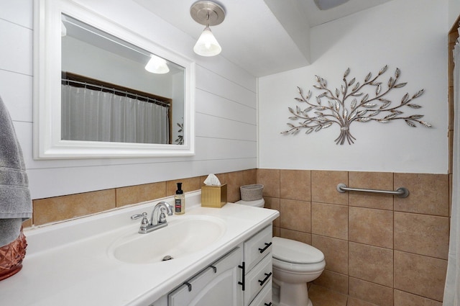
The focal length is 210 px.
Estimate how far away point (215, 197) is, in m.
1.439
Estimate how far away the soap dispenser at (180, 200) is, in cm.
126.9
